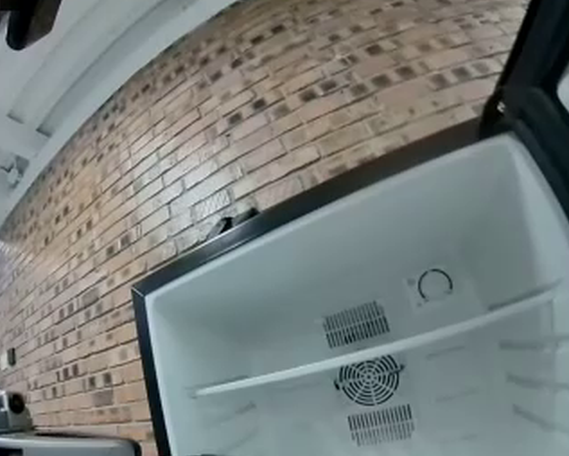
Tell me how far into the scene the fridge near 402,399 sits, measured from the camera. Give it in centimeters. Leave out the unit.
31.9
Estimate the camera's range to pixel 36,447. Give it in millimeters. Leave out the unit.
75
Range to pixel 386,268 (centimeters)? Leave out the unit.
37.5
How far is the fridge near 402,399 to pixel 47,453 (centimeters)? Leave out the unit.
39.9
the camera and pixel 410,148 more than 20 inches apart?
nope
